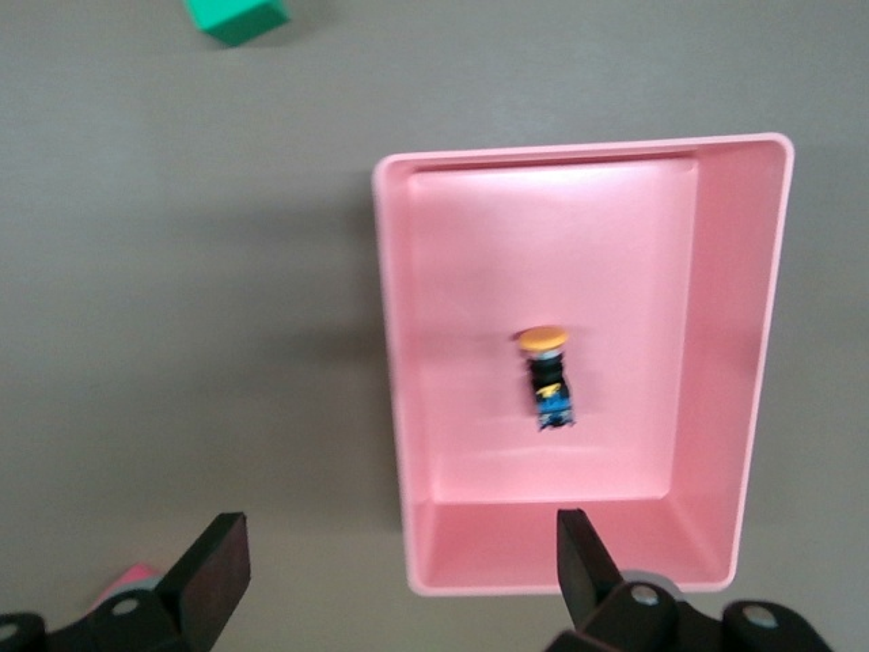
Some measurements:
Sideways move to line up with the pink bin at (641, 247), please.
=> For the pink bin: 17.4 centimetres right.
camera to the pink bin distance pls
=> Somewhere near 41.3 centimetres.
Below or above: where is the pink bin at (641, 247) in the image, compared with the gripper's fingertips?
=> The pink bin at (641, 247) appears above the gripper's fingertips in the image.
